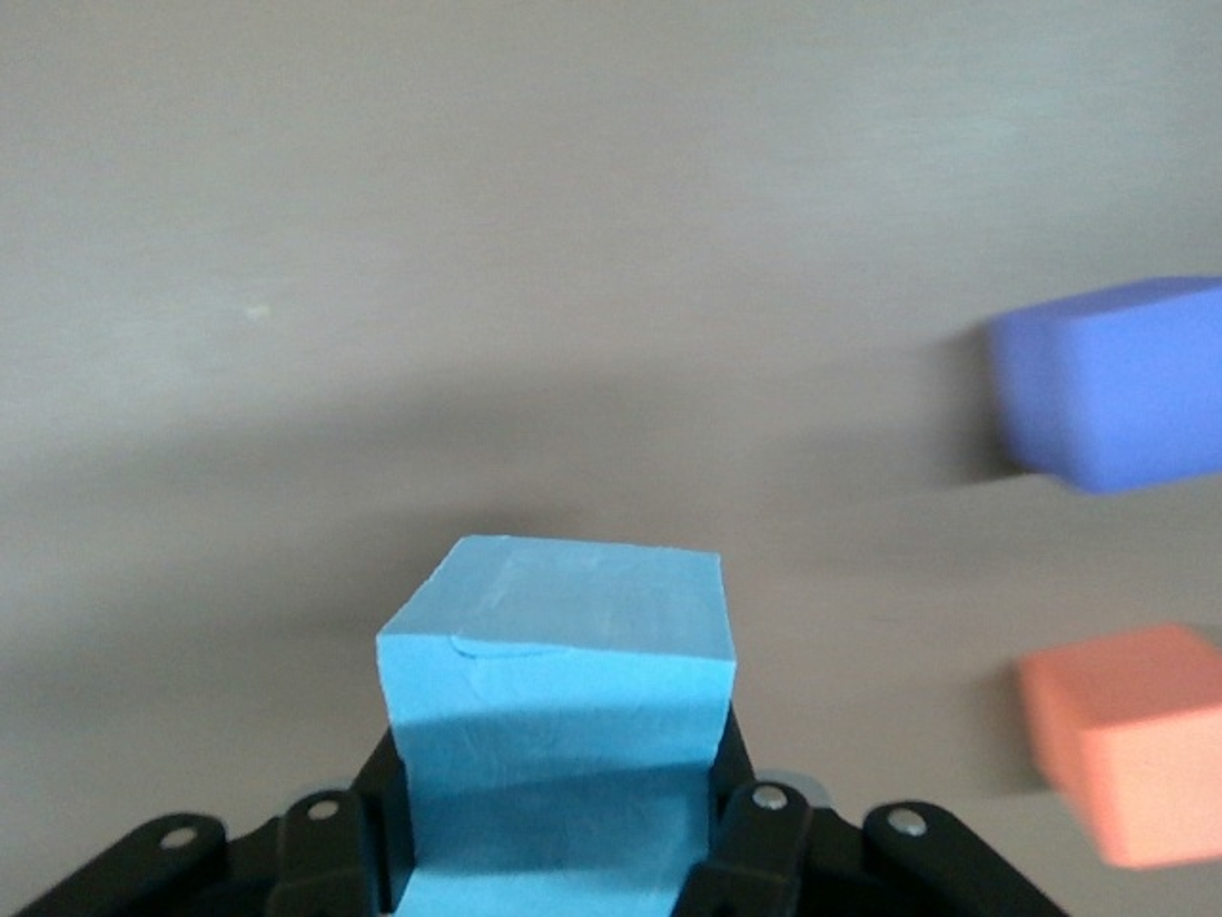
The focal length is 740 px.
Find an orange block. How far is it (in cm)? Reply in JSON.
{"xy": [1127, 705], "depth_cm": 27.6}
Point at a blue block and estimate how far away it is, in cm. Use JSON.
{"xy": [558, 673], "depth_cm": 12.8}
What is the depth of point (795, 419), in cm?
30.6
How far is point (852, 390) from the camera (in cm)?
30.1
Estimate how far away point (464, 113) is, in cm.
29.0
